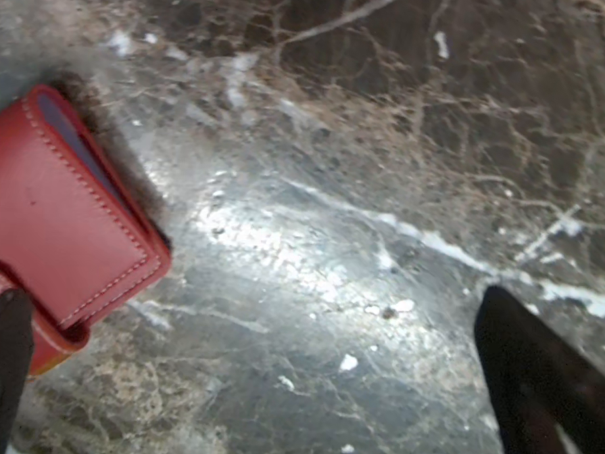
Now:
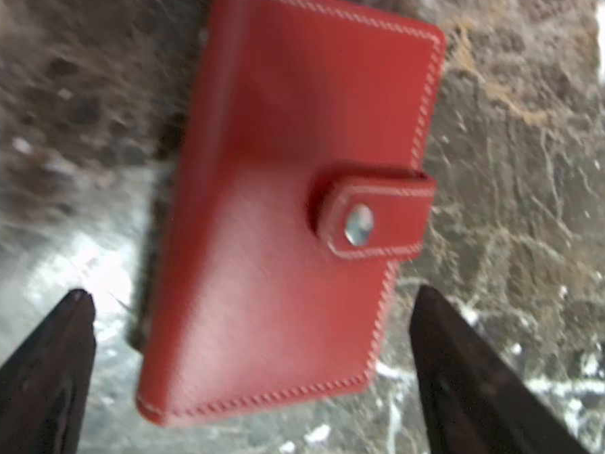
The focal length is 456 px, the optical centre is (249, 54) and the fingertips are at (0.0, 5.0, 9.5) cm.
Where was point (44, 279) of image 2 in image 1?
[171, 135]
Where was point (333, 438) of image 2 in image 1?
[421, 316]
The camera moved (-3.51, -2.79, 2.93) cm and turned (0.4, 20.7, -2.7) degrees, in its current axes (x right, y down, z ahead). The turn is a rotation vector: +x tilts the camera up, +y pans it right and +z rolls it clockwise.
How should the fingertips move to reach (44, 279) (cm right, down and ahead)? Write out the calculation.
Match in image 1: (171, 135)
Lens distortion: small
Corrected for the turn = (171, 135) rotated by (-0.4, -20.7, 2.7) degrees = (-24, 142)
Shift in y = 142 - 279 = -137 px
Pixels from centre = 142 - 54 = 88 px
Depth = (focal length · move down - pixels from centre · move ahead) / shift = (456 · (-2.79) - 88 · 2.93) / (-137) = (-1272.24 - 257.84) / (-137) = -1530.08 / (-137) = 11.2 cm
Right of the camera ≈ -5.0 cm
Down from the camera ≈ 5.2 cm
Offset = (right, down, depth) - fingertips = (-5.0, 5.2, 11.2) - (0.0, 5.0, 9.5) = (-5.0, 0.2, 1.7) cm
Between the fingers? no
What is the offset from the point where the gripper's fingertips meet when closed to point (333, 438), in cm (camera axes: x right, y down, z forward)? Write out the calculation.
Match in image 1: (421, 316)
Lens distortion: small
Corrected for the turn = (421, 316) rotated by (-0.4, -20.7, 2.7) degrees = (237, 308)
Shift in y = 308 - 438 = -130 px
Pixels from centre = 308 - 54 = 254 px
Depth = (focal length · move down - pixels from centre · move ahead) / shift = (456 · (-2.79) - 254 · 2.93) / (-130) = (-1272.24 - 744.22) / (-130) = -2016.46 / (-130) = 15.5 cm
Right of the camera ≈ 2.9 cm
Down from the camera ≈ 12.2 cm
Offset = (right, down, depth) - fingertips = (2.9, 12.2, 15.5) - (0.0, 5.0, 9.5) = (2.9, 7.2, 6.0) cm
Between the fingers? no
